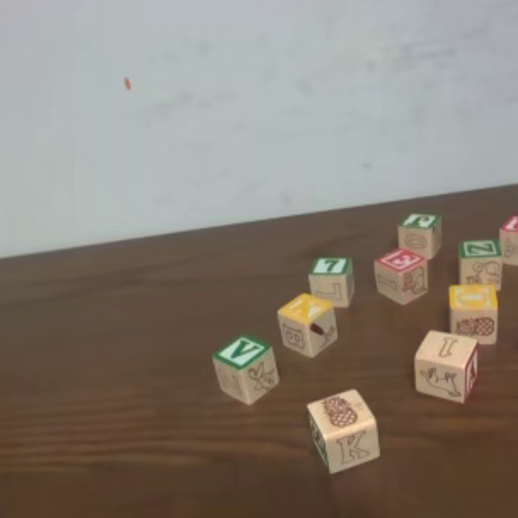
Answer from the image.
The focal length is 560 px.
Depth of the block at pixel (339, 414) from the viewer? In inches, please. 11.9in
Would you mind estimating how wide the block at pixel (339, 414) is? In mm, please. 34mm
